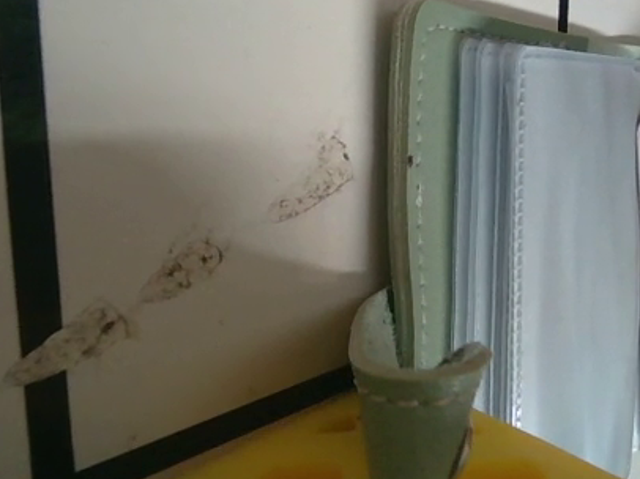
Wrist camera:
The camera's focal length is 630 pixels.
camera depth of the point at (568, 273) - 4.2 inches.
straight-line distance the point at (538, 13) to the point at (13, 139) - 3.7 inches.
the point at (420, 52) / the point at (568, 273) distance - 1.9 inches.
depth reading for the point at (420, 248) - 3.5 inches.
nearer item, the point at (13, 139) vs the point at (420, 52) - The point at (13, 139).
range the point at (358, 369) to the point at (420, 248) - 1.3 inches.
